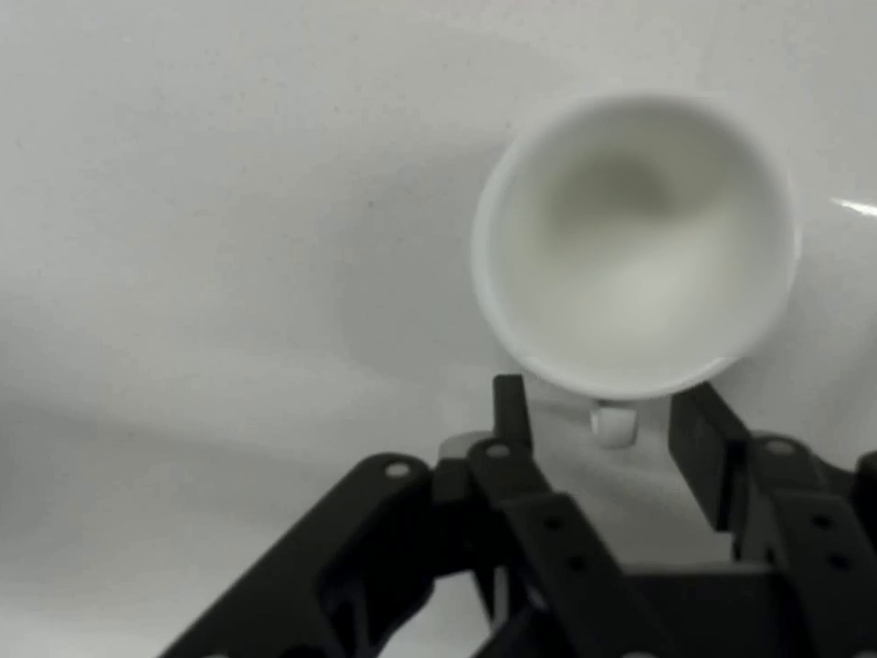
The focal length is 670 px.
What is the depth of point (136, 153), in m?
0.177
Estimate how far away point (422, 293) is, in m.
0.185
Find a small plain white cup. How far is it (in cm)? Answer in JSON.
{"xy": [637, 236], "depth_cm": 16.4}
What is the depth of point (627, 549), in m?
0.212
